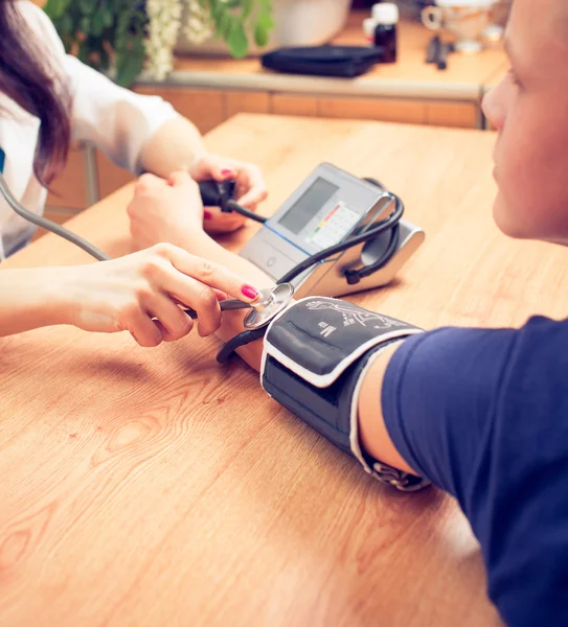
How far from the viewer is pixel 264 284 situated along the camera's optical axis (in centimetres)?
87

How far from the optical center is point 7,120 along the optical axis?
3.74 ft

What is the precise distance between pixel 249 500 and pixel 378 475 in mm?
109

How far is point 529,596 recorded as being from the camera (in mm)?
444

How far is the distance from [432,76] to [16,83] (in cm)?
97

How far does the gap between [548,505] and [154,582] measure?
0.94 feet

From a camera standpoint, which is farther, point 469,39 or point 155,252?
point 469,39

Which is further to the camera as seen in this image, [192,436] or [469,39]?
[469,39]

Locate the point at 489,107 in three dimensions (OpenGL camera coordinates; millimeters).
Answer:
(188, 189, -677)

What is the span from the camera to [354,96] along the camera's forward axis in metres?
1.75

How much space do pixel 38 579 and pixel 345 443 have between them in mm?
265

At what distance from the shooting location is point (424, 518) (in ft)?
1.97

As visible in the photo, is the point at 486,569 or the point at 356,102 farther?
the point at 356,102

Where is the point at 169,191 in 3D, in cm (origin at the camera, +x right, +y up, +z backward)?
(-16, 18, -106)

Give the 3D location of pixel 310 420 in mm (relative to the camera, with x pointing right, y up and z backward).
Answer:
(24, -98, -673)

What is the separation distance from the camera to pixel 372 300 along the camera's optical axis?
908 millimetres

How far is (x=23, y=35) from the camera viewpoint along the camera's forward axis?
115 centimetres

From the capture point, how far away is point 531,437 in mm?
459

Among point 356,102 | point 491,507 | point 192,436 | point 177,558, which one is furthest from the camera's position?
point 356,102

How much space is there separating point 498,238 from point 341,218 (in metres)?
0.25

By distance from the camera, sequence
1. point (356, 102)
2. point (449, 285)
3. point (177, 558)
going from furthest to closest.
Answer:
point (356, 102) > point (449, 285) > point (177, 558)

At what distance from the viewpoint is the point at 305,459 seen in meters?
0.66

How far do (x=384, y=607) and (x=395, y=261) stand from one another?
48 centimetres
